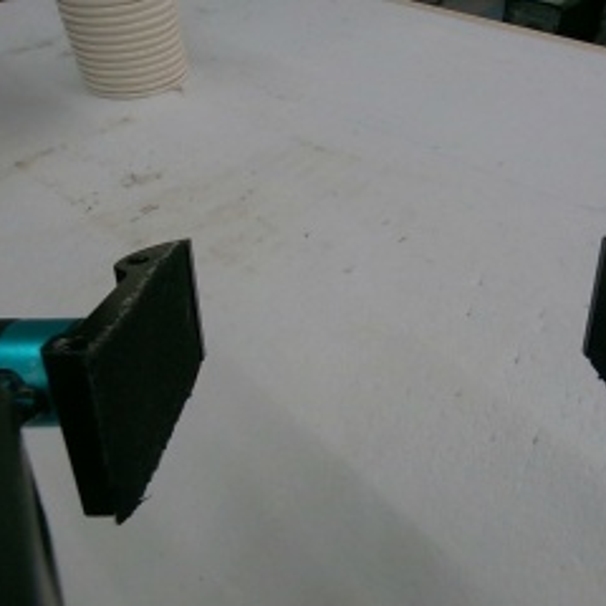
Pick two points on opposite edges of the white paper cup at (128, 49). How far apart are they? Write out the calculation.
Physical span: about 6.8 cm
Endpoints: (74, 49), (183, 49)
Span in the image = 183 - 74 = 109 px
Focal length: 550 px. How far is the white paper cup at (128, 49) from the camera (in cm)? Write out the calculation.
Distance from the camera = focal length * physical span / span in the image = 550 * 6.8 / 109 = 34.3 cm
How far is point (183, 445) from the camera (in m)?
0.178
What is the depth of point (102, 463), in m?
0.074
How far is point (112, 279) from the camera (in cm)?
23.6
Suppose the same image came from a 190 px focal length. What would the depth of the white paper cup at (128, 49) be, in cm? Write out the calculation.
Distance from the camera = focal length * physical span / span in the image = 190 * 6.8 / 109 = 11.9 cm
